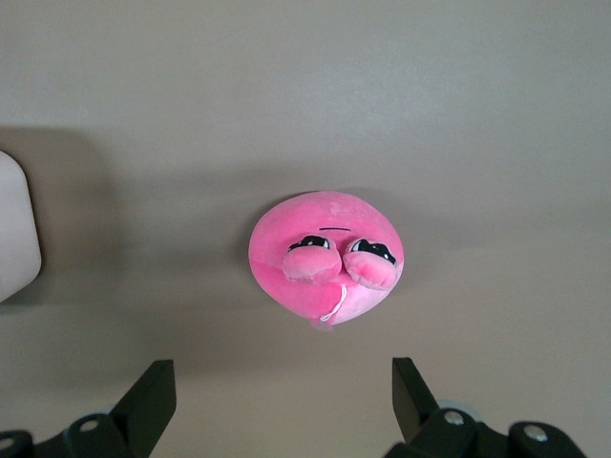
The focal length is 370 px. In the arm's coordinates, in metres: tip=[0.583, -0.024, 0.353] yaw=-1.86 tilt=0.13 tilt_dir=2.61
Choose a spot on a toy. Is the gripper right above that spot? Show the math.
Toy: pixel (325, 254)
Where the gripper would land: (299, 249)
Offset right in the image ≈ 0.023 m
Offset up in the image ≈ -0.003 m
Image right, in the arm's axes = (cos(yaw), sin(yaw)) = (cos(-1.86), sin(-1.86)) = (-0.285, -0.958)
Image up, in the arm's axes = (-sin(yaw), cos(yaw)) = (0.958, -0.285)
Move = offset right × image right + offset up × image up = 0.023 × (-0.285, -0.958) + (-0.003) × (0.958, -0.285) = (-0.009, -0.021) m
Goal = tip + move = (0.583, -0.024) + (-0.009, -0.021) = (0.574, -0.045) m
Distance to move = √((-0.009)² + (-0.021)²) = 0.023 m
Lined up (within 0.02 m)? 0.023 ≥ 0.02, so no
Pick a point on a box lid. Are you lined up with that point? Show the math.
Box lid: pixel (14, 229)
Where the gripper would land: (299, 249)
Offset right in the image ≈ -0.351 m
Offset up in the image ≈ -0.002 m
Image right, in the arm's axes = (cos(yaw), sin(yaw)) = (cos(-1.86), sin(-1.86)) = (-0.285, -0.958)
Image up, in the arm's axes = (-sin(yaw), cos(yaw)) = (0.958, -0.285)
Move = offset right × image right + offset up × image up = -0.351 × (-0.285, -0.958) + (-0.002) × (0.958, -0.285) = (0.098, 0.337) m
Goal = tip + move = (0.583, -0.024) + (0.098, 0.337) = (0.681, 0.313) m
Distance to move = √(0.098² + 0.337²) = 0.351 m
Lined up (within 0.02 m)? 0.351 ≥ 0.02, so no
